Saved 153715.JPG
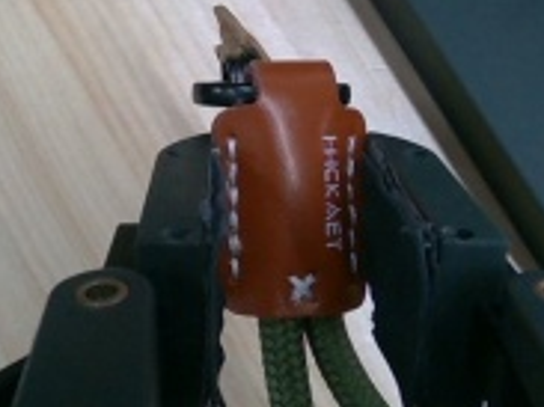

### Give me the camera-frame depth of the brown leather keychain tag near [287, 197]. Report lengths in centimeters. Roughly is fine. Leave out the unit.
9

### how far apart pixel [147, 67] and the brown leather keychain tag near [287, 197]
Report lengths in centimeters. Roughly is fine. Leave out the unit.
16

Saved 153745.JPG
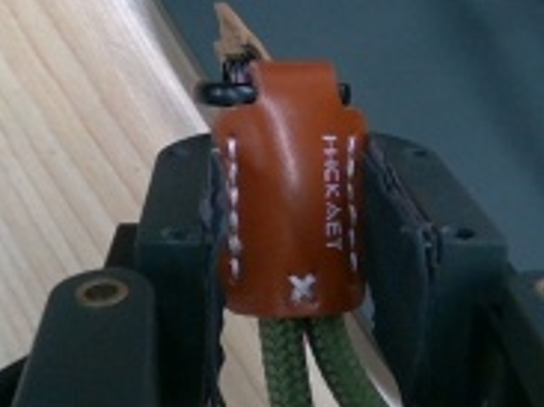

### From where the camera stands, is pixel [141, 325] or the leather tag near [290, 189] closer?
pixel [141, 325]

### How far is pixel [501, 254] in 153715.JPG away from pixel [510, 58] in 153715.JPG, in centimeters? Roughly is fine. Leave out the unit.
18

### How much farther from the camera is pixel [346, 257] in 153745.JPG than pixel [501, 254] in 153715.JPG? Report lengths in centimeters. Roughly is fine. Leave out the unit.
2

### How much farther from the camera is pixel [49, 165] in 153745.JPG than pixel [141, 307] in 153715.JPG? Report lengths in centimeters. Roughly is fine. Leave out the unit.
16

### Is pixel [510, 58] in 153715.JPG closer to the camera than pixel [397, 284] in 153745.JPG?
no

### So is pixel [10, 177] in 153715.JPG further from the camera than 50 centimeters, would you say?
no

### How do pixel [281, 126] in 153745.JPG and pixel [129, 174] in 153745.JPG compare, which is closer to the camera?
pixel [281, 126] in 153745.JPG

